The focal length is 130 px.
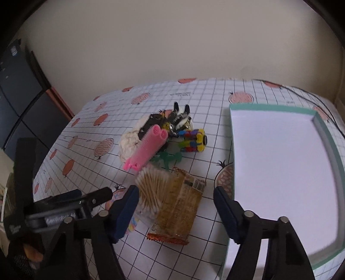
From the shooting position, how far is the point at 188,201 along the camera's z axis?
0.161m

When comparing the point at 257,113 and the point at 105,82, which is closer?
the point at 257,113

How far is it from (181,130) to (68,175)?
14.67 inches

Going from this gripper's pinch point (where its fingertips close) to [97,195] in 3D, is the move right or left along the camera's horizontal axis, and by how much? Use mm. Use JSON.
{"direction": "left", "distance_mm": 94}

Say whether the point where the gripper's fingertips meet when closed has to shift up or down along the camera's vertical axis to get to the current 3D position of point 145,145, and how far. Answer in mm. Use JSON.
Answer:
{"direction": "up", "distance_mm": 46}

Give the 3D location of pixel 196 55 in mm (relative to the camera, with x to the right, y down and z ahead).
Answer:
(79, -354, 390)

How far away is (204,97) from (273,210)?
0.295m

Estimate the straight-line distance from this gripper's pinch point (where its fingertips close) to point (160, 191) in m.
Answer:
0.055

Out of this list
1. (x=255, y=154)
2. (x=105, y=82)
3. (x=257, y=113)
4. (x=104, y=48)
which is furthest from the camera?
(x=105, y=82)

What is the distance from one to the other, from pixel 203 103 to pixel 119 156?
232 mm

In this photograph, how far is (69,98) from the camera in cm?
100.1

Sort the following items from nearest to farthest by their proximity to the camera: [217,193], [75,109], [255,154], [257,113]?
[217,193] < [255,154] < [257,113] < [75,109]

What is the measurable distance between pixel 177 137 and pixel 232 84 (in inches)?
10.26

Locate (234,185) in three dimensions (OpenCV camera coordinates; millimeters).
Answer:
(79, 44, 159)

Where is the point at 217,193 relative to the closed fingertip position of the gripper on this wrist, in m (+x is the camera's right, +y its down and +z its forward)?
(0.033, -0.003, -0.030)

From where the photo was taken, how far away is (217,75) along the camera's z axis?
42.7cm

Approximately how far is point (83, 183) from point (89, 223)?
0.274 metres

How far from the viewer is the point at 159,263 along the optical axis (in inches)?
5.30

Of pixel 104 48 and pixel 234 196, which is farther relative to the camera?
pixel 104 48

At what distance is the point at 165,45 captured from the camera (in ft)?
1.279

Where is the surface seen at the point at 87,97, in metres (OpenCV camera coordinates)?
(-0.724, -0.452, 0.861)

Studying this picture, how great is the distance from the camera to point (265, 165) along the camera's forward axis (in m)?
0.171

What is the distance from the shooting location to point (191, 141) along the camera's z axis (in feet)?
0.680

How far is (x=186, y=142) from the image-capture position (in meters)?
0.211

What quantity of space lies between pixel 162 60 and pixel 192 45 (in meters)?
0.148

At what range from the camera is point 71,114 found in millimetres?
1255

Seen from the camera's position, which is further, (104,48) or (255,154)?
(104,48)
